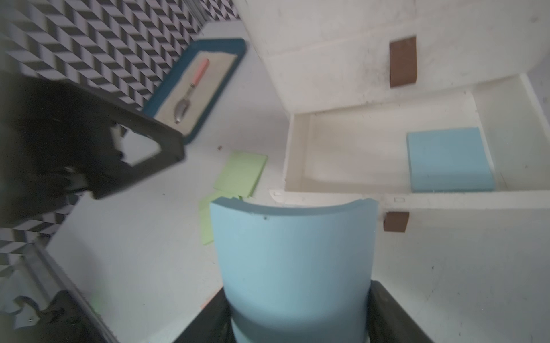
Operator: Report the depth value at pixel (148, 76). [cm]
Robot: Close to 54.5 cm.
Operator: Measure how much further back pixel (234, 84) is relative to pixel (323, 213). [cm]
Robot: 36.6 cm, approximately.
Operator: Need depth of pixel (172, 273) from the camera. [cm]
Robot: Pixel (172, 273) sits about 29.9 cm away.
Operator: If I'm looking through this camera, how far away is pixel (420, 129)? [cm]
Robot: 26.3 cm.
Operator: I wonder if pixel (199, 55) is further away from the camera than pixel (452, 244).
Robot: yes
